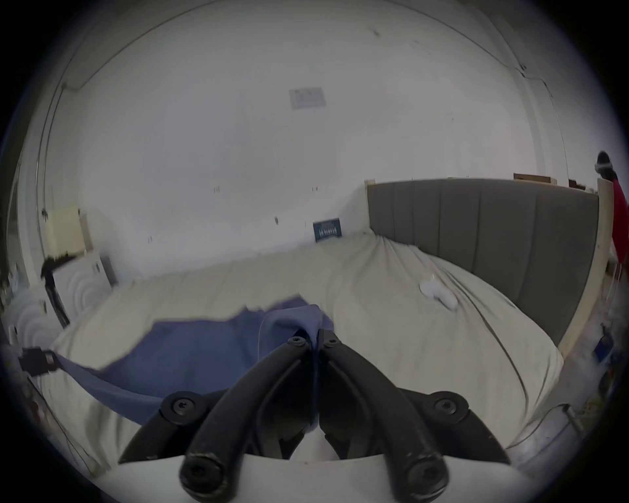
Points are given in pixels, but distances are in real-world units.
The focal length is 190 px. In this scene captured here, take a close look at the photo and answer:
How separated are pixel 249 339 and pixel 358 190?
109.7 centimetres

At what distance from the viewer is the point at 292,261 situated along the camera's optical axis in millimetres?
875

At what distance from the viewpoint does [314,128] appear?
1.017 meters

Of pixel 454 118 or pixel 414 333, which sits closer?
pixel 414 333

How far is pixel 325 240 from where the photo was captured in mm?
1166

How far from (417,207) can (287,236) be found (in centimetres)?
80.1

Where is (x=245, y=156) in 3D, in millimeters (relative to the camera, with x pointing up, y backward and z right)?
(584, -1002, -423)

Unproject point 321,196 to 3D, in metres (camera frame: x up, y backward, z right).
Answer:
(0.352, -1.151, 0.047)

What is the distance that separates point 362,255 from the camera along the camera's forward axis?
75.7 cm

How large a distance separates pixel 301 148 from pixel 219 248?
0.828 m

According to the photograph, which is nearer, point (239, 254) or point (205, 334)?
point (205, 334)

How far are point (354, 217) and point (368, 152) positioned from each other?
18.08 inches

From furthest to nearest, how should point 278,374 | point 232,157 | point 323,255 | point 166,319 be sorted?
point 232,157 → point 323,255 → point 166,319 → point 278,374

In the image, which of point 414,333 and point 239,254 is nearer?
point 414,333

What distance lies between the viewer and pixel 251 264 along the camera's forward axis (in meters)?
0.942

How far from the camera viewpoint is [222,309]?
0.538 metres

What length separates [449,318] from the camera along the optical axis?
0.332m

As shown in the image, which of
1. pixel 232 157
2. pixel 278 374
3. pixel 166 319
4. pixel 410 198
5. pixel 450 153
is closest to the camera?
pixel 278 374

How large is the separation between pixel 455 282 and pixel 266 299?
56.1 cm

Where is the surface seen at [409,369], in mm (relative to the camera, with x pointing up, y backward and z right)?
(-207, -257, 167)

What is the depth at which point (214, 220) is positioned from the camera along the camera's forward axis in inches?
42.34

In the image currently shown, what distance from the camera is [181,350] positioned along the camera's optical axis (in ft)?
1.179

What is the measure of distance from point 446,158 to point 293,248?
58.44 inches
